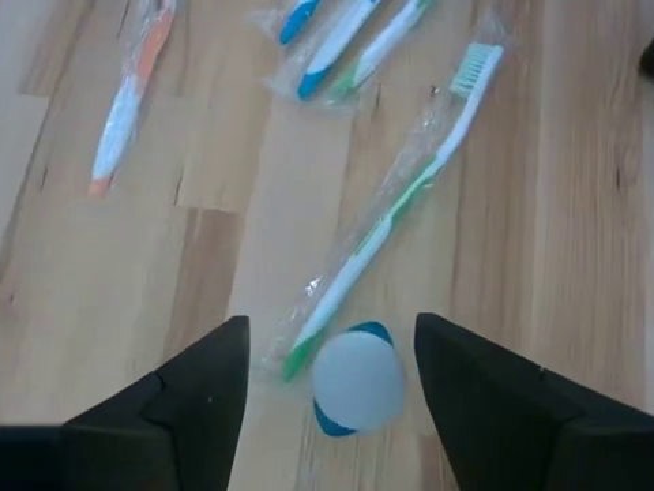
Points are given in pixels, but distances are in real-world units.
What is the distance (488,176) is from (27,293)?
0.766ft

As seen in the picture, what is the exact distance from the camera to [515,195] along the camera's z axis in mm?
206

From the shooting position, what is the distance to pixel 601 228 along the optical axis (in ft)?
0.651

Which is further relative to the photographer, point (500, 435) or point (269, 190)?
point (269, 190)

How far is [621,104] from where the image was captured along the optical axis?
21.3cm

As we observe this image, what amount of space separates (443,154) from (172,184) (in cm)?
13.4

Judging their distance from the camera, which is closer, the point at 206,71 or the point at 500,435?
the point at 500,435

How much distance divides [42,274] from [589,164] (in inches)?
10.59

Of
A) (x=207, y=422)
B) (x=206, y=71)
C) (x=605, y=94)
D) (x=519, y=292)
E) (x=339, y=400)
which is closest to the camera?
(x=207, y=422)

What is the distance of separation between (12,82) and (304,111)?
18.0 centimetres

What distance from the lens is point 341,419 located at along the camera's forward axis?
0.350 ft

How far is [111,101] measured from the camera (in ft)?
0.787

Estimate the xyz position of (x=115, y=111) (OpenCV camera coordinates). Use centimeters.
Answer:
(-11.7, -7.4, 23.5)

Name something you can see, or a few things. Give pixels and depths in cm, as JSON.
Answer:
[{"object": "green toothbrush", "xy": [399, 207], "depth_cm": 20.1}, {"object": "small white-capped blue bottle", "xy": [356, 382], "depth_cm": 10.9}]

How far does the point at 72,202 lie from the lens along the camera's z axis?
22.5 cm

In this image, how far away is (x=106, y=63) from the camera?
247 millimetres

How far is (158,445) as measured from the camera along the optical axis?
0.164ft

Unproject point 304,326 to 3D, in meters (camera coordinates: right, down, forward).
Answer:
(-0.010, 0.036, 0.195)
